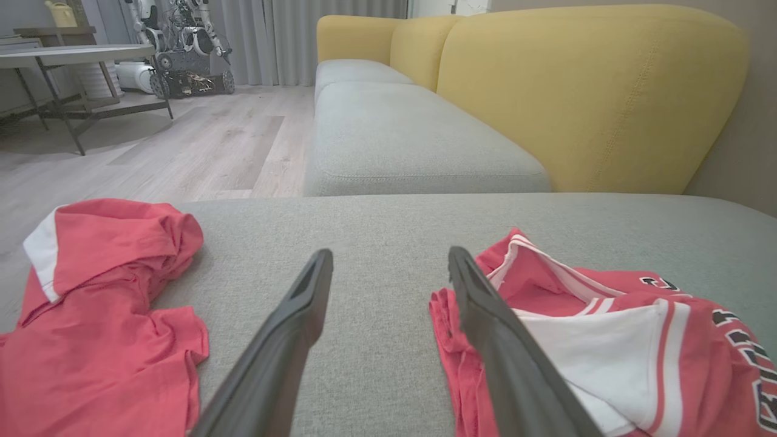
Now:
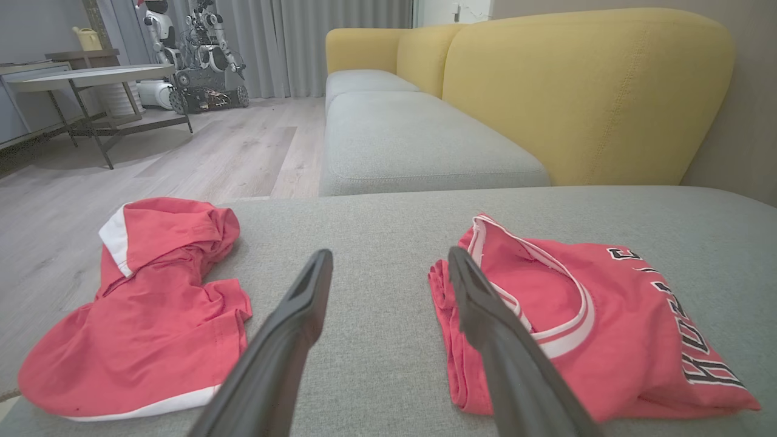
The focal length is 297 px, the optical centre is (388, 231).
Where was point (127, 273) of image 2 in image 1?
[53, 297]
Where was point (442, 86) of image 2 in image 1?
[437, 79]
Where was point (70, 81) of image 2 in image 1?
[37, 59]
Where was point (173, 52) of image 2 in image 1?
[155, 33]
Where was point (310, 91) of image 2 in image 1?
[299, 80]
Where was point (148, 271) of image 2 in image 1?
[79, 296]
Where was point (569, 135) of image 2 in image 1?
[573, 136]
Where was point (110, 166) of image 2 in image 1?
[82, 152]
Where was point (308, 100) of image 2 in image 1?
[297, 89]
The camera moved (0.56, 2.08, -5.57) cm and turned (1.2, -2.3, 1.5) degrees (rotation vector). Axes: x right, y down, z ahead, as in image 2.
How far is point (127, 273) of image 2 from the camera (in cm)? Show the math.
Same point in image 1: (53, 297)
Lens distortion: too large to triangulate
Estimated depth ≈ 27.0 cm
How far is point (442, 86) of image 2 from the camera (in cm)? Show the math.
Same point in image 1: (437, 79)
Lens distortion: small
With the camera's turn undone = (437, 79) rotated by (-1.2, 2.3, -1.5) degrees = (445, 84)
Disparity in x = 445 - 442 = 3 px, too small to triangulate
Estimated depth ≈ 160.1 cm
